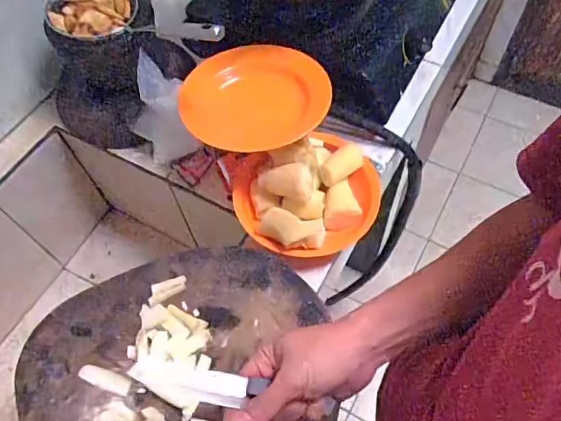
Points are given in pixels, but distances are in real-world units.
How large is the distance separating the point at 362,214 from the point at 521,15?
1256 millimetres

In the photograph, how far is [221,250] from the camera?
0.64 m

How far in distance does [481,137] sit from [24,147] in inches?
61.32

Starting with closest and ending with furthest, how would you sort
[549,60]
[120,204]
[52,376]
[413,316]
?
[413,316] → [52,376] → [120,204] → [549,60]

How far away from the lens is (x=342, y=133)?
29.25 inches

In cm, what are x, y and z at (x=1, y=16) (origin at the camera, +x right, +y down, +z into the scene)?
(-44.6, -30.9, 76.1)

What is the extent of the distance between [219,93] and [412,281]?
0.42m

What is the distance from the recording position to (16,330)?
3.056 ft

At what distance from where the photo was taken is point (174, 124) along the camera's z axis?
0.72 meters

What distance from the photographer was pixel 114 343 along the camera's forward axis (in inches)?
22.60

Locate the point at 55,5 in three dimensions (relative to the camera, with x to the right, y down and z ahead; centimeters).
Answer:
(-32.8, -29.9, 69.6)

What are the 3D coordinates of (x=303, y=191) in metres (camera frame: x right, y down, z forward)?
(0.033, -0.027, 0.665)

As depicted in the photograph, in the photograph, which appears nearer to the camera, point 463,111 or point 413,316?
point 413,316

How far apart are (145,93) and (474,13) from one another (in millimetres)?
674

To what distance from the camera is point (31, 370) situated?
563mm

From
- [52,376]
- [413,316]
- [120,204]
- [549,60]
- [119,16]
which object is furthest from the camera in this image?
[549,60]

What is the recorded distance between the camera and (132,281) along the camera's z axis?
0.61 meters

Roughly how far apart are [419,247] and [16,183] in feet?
3.61

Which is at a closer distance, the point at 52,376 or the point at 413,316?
the point at 413,316

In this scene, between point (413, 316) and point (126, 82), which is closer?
point (413, 316)

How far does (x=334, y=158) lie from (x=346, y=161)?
0.071ft

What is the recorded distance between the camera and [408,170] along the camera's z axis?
807 mm

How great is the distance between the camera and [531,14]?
60.31 inches
